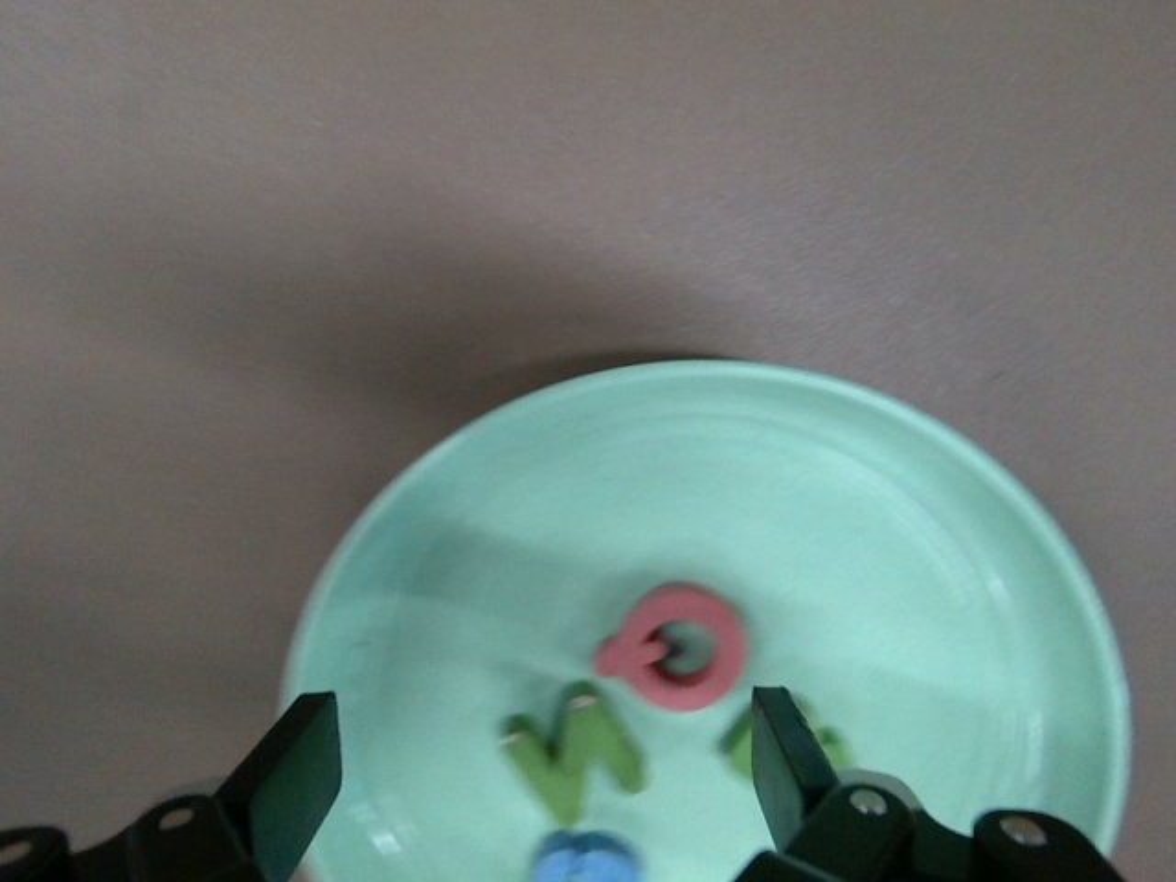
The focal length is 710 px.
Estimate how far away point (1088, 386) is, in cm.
17.3
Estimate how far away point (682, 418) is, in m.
0.17
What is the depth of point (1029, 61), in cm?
16.1
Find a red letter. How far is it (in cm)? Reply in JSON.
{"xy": [673, 649], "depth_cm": 18.5}
